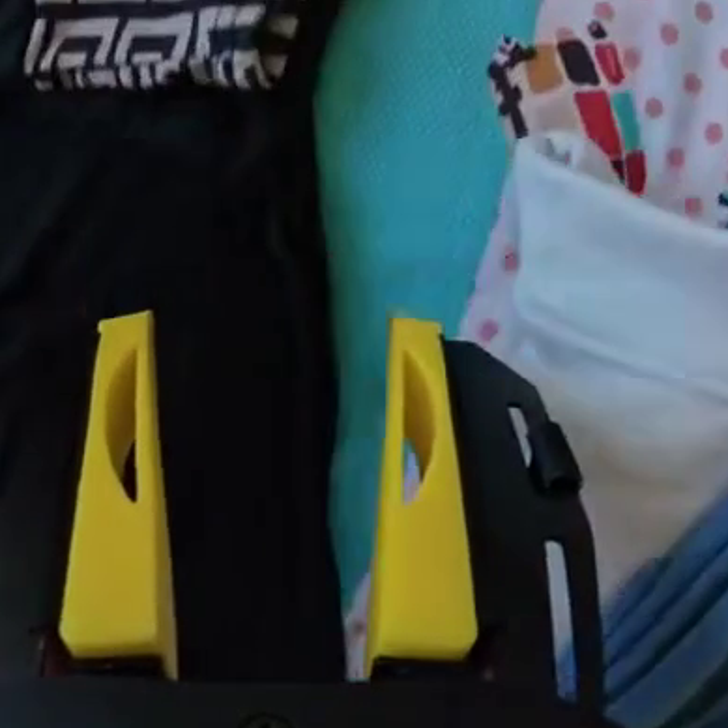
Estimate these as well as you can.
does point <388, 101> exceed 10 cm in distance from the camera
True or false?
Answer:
True
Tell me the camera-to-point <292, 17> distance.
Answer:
14.5 cm
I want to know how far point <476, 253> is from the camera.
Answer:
18.4 cm
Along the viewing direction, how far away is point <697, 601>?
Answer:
11.7 cm
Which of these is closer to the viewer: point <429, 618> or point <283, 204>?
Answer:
Point <429, 618>
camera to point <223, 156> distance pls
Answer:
16.8 cm
